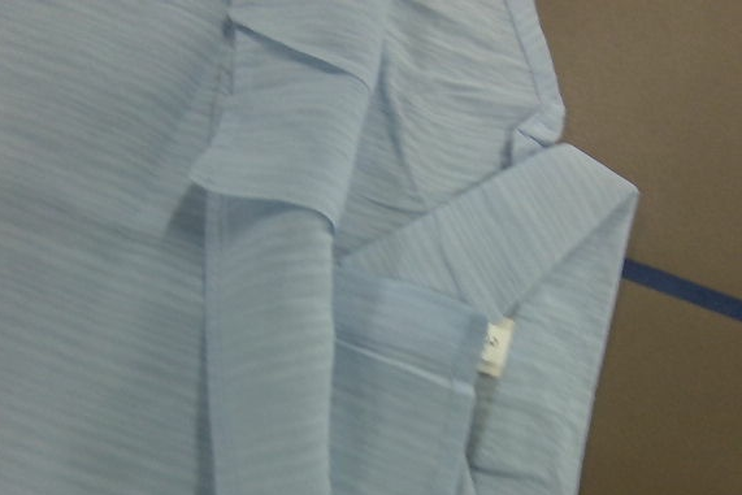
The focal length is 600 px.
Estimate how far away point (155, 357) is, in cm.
22.5
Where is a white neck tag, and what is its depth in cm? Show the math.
Position in the image: (495, 346)
Endpoints: (489, 376), (503, 318)
Span in the image = sqrt((503 - 489)**2 + (376 - 318)**2) = 60 px
True span ~ 2.5 cm
Distance = focal length * true span / span in the image = 600 * 2.5 / 60 = 25.0 cm
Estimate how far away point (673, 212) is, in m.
0.28
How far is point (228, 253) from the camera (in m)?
0.24
